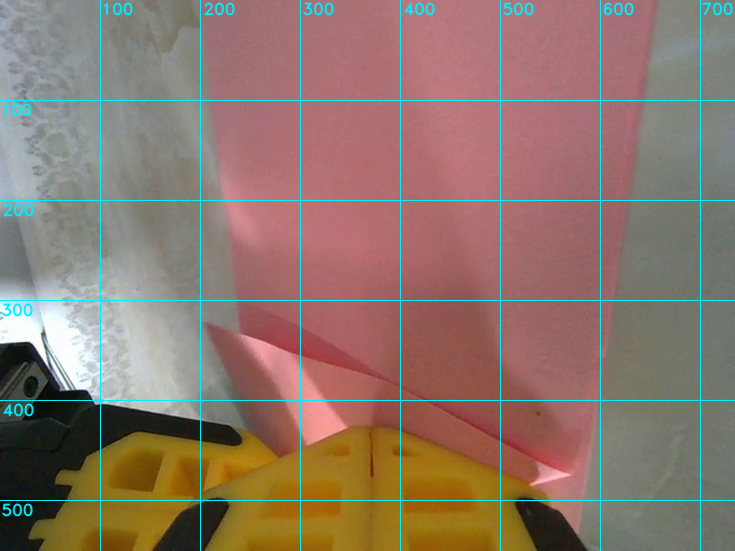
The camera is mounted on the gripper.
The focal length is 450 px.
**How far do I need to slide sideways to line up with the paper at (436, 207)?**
0.01 meters to the right, approximately.

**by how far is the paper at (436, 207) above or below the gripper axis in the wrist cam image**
The paper at (436, 207) is 0.05 meters up.

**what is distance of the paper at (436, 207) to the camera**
0.07 meters from the camera.

